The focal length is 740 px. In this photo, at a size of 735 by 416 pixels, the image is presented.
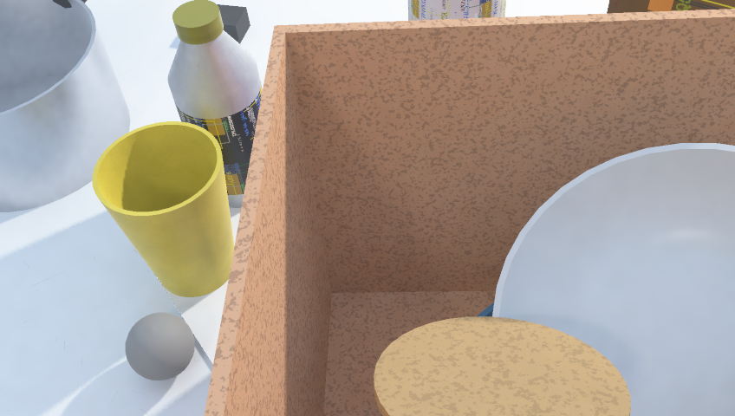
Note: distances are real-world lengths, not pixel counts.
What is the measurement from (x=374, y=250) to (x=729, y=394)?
22.5 cm

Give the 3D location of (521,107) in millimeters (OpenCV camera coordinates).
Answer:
(78, -51, 377)

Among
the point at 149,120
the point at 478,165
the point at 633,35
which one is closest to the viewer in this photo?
the point at 633,35

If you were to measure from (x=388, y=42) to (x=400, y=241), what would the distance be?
0.500ft

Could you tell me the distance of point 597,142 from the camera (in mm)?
394

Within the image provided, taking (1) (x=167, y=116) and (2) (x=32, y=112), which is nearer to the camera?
(2) (x=32, y=112)

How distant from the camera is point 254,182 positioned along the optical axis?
286 mm

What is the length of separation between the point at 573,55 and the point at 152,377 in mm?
310

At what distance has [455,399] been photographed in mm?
271

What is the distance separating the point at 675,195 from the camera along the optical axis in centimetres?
34.0

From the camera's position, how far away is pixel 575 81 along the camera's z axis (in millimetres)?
363

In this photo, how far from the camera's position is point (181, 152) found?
0.498m

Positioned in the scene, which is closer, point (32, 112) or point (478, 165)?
point (478, 165)

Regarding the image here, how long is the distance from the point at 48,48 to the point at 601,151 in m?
0.502

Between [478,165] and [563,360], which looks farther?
[478,165]

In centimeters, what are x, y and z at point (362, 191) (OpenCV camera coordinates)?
(-0.3, -1.0, 42.9)

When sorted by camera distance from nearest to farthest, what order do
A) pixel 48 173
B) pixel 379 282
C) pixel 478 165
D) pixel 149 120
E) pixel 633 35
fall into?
pixel 633 35, pixel 478 165, pixel 379 282, pixel 48 173, pixel 149 120

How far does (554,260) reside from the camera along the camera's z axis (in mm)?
347

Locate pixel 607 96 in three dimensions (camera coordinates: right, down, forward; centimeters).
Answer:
(11.9, -5.5, 37.0)

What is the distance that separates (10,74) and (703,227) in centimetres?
59.8

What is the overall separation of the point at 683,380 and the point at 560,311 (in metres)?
0.059

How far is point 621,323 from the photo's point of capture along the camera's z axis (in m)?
0.339

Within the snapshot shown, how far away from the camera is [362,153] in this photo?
40.6 cm
